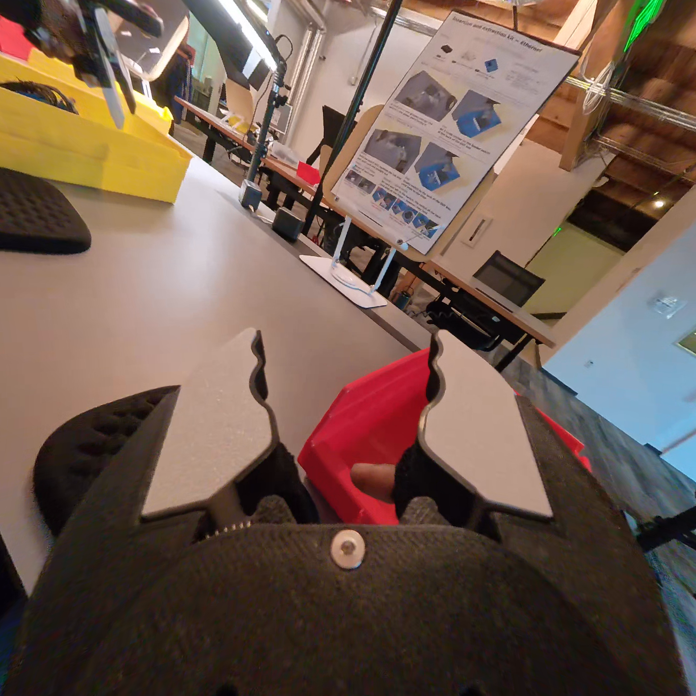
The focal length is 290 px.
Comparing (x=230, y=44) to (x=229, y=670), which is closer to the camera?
(x=229, y=670)

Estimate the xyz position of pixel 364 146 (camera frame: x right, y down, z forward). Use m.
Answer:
(0.038, -0.460, 0.665)

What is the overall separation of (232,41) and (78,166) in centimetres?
61.4

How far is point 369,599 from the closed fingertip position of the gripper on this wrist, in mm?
111

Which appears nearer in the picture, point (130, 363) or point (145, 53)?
point (130, 363)

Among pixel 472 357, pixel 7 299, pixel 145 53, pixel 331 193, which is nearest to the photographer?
pixel 472 357

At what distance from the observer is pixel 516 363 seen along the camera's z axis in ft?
13.103

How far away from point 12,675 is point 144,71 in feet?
4.777

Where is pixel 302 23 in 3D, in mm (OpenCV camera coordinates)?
(-740, -5314, 4786)

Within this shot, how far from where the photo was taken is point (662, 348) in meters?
3.514

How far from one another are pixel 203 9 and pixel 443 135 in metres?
0.698

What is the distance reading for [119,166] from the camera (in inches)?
19.33

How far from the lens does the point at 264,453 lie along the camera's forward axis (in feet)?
0.231

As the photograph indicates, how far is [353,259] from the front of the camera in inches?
153.19

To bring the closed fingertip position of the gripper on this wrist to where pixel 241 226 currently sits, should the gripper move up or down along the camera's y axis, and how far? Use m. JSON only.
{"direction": "up", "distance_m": 0.285}

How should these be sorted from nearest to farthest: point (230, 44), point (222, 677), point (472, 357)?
point (222, 677), point (472, 357), point (230, 44)

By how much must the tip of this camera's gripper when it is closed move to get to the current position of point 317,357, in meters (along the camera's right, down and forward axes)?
(-0.044, 0.022, 0.279)

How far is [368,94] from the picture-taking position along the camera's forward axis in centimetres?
465.1

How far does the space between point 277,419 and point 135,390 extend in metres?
0.126

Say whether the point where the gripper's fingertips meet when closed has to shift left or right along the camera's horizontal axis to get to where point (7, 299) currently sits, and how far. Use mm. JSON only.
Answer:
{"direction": "left", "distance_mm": 299}

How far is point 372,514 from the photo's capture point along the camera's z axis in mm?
203

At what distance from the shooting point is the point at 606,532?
0.184 feet

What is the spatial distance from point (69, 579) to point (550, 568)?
0.082 metres

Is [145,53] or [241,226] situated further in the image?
[145,53]

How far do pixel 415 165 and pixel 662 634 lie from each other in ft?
2.385

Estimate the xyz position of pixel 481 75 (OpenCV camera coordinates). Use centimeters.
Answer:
(26.6, -54.4, 58.4)

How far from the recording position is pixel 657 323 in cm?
350.3
